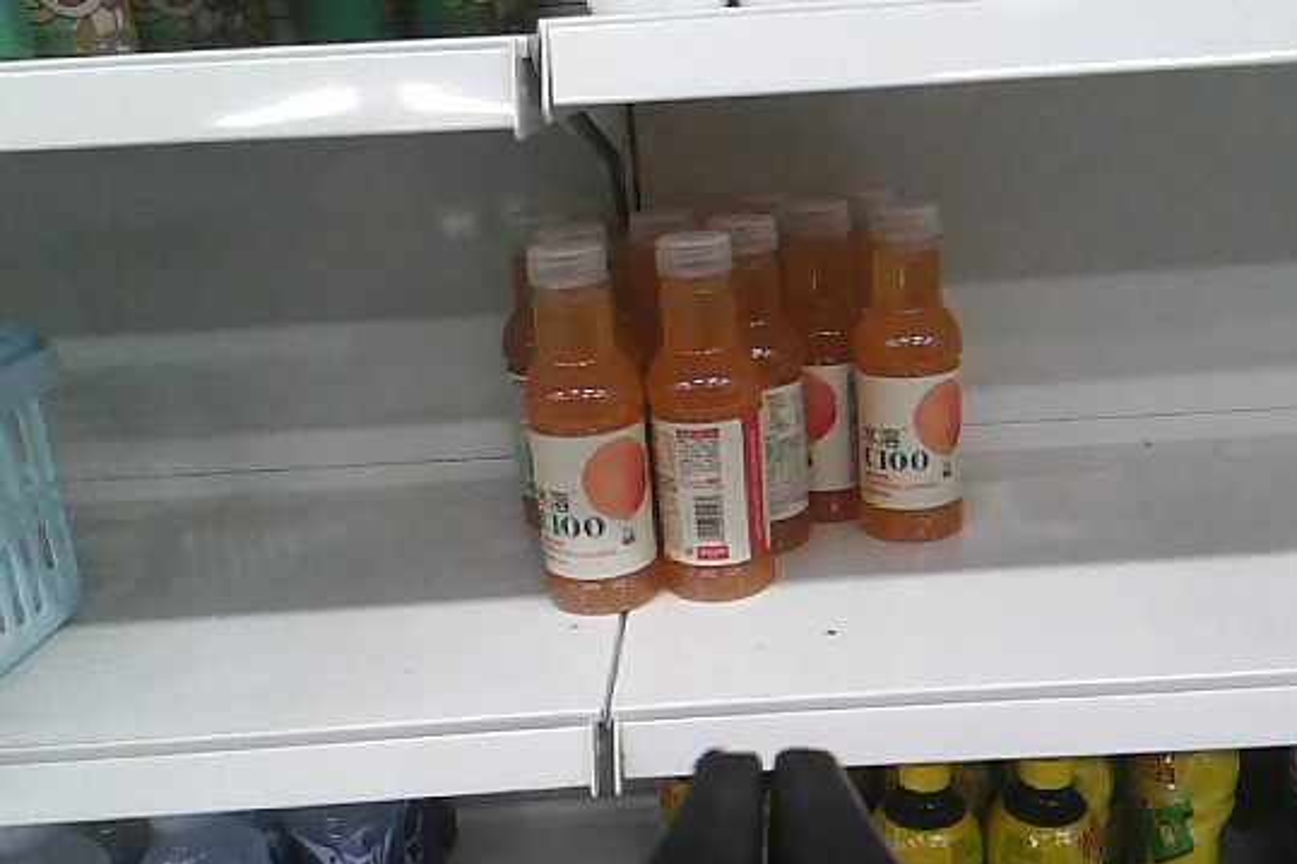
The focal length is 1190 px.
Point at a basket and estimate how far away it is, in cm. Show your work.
Pixel: (39, 571)
Edges: (40, 342), (40, 643)
Span in the image = 643 - 342 = 301 px
Real span ≈ 16.3 cm
Distance = focal length * real span / span in the image = 1190 * 16.3 / 301 = 64.4 cm
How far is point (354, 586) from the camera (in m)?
0.715
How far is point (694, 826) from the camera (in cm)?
9.9
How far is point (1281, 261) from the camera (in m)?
0.828
